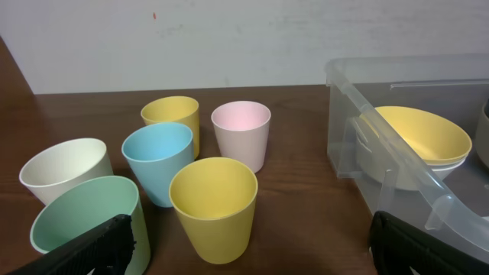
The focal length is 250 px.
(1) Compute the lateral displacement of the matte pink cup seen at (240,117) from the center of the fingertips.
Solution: Left by 0.3 inches.
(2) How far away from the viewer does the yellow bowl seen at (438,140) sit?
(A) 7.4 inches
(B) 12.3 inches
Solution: (B) 12.3 inches
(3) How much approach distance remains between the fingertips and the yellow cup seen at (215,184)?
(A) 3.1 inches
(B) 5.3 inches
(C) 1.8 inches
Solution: (B) 5.3 inches
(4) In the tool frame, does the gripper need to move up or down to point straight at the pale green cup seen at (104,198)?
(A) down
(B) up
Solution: (A) down
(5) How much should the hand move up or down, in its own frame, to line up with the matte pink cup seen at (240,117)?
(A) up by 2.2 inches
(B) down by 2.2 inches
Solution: (B) down by 2.2 inches
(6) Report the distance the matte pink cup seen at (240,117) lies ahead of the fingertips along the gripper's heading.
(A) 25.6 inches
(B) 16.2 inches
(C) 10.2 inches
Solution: (C) 10.2 inches
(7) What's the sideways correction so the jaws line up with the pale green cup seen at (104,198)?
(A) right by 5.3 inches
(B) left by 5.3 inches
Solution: (B) left by 5.3 inches
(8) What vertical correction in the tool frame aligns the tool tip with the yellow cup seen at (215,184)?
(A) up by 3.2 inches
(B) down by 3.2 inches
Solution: (B) down by 3.2 inches
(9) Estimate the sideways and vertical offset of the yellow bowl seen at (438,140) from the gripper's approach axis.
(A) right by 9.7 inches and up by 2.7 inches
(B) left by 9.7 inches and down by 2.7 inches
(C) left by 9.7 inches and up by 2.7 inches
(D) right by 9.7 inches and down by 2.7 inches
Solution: (D) right by 9.7 inches and down by 2.7 inches
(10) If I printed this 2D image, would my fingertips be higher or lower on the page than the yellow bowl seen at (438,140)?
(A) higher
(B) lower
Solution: (B) lower
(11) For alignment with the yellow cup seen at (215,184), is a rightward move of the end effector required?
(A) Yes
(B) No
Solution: (B) No
